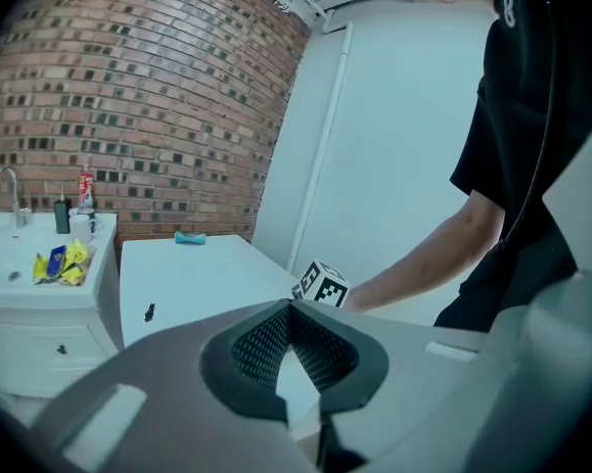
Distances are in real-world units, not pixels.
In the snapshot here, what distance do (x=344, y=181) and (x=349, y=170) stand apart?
5.8 cm

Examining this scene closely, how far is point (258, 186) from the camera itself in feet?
3.244

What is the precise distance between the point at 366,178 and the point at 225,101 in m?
0.815

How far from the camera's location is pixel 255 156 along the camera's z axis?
876 millimetres

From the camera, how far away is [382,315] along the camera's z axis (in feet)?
1.966

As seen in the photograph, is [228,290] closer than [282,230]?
Yes

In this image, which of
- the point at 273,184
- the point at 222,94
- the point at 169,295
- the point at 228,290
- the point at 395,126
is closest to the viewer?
the point at 169,295

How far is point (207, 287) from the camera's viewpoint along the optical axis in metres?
0.435

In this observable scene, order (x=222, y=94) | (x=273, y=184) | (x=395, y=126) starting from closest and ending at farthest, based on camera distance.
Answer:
(x=395, y=126) → (x=222, y=94) → (x=273, y=184)

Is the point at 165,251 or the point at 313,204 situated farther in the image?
the point at 313,204

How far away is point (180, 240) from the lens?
588 millimetres

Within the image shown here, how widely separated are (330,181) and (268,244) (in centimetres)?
57.5

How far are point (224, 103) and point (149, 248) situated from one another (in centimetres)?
78.9

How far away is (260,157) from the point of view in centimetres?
90.6

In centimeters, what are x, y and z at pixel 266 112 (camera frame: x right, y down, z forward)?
(-18.1, -77.1, 78.5)

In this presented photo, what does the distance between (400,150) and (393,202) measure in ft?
0.730

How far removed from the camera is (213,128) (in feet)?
2.050

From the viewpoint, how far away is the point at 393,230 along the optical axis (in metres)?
0.567

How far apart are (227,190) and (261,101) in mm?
590

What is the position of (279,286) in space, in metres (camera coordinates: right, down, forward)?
(-0.061, 0.191, 0.572)

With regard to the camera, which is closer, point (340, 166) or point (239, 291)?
point (239, 291)

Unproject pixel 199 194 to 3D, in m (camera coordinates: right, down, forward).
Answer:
(-0.521, -0.223, 0.733)

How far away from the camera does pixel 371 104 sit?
54.5 centimetres
